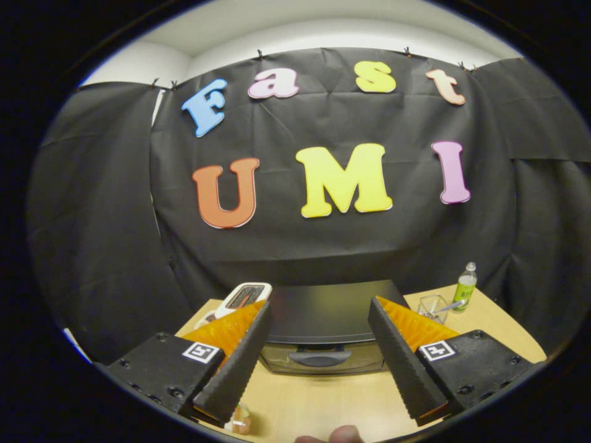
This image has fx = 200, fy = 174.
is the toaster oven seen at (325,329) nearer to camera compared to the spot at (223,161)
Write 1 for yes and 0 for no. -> 1
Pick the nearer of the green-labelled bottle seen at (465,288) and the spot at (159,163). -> the green-labelled bottle seen at (465,288)
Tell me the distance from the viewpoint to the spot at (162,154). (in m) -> 0.752 m
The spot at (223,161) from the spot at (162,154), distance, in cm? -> 36.4 cm
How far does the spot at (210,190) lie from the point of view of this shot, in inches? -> 30.6 in
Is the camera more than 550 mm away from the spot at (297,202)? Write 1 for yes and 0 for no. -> 1
